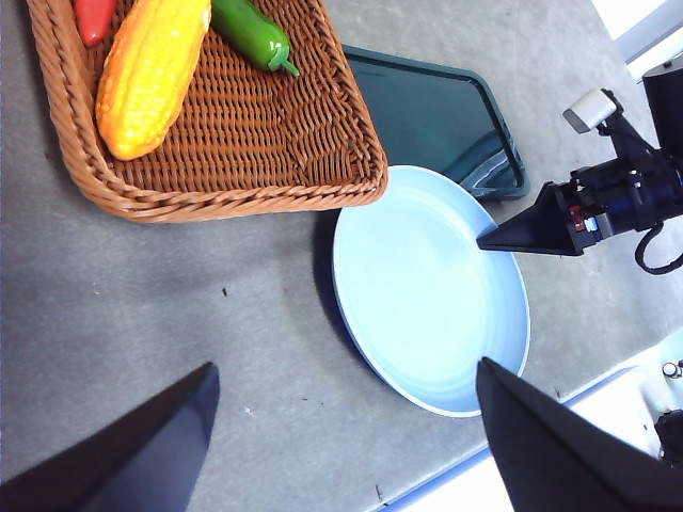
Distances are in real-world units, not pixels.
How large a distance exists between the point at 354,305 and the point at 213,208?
13.8 centimetres

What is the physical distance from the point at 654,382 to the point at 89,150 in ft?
1.937

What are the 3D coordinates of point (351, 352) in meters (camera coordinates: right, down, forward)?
(0.001, 0.067, 0.336)

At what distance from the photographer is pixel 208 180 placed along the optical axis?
310 millimetres

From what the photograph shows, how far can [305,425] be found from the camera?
298 mm

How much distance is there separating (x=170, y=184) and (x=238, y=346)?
107mm

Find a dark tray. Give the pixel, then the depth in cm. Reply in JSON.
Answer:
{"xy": [427, 117], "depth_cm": 49.5}

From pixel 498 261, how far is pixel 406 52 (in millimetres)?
250

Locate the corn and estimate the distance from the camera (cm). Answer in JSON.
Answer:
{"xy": [148, 69], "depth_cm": 27.0}

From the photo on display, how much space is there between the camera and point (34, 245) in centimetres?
25.2

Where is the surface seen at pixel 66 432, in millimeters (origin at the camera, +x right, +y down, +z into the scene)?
(-134, 83, 230)

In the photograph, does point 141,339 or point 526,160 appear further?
point 526,160

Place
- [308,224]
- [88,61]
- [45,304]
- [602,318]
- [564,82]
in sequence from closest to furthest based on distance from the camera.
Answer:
1. [45,304]
2. [88,61]
3. [308,224]
4. [602,318]
5. [564,82]

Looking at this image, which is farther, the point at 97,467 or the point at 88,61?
the point at 88,61

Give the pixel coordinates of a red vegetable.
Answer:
[94,16]

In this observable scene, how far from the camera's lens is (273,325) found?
1.020 feet

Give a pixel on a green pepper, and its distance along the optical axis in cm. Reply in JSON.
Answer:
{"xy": [255, 34], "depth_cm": 34.5}

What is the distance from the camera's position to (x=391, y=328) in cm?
36.1

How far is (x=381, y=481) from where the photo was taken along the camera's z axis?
31.2 cm

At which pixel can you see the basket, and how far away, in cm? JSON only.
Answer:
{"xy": [276, 140], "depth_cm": 35.9}

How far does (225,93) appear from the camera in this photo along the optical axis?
0.348 metres

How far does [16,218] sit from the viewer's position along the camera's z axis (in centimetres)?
25.2
